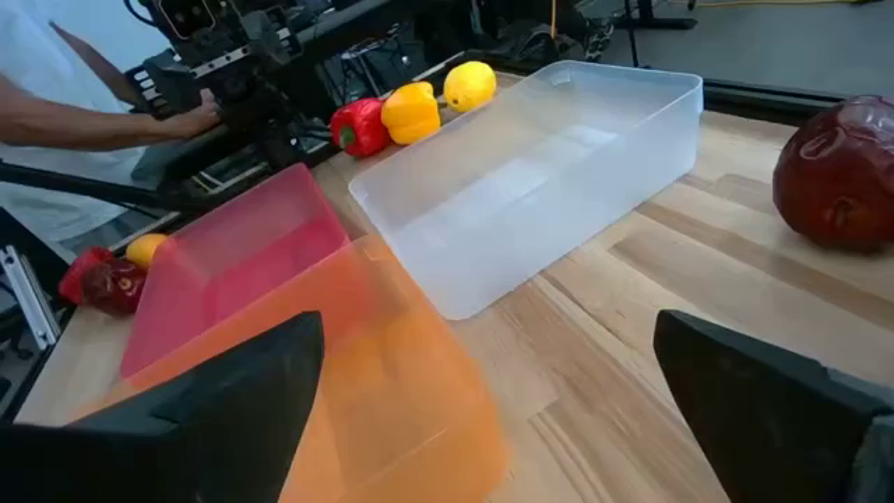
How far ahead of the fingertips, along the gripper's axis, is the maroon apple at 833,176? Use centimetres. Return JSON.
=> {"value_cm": 13.1}
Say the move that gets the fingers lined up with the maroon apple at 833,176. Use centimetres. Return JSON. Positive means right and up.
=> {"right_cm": 18.1, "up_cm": 1.3}
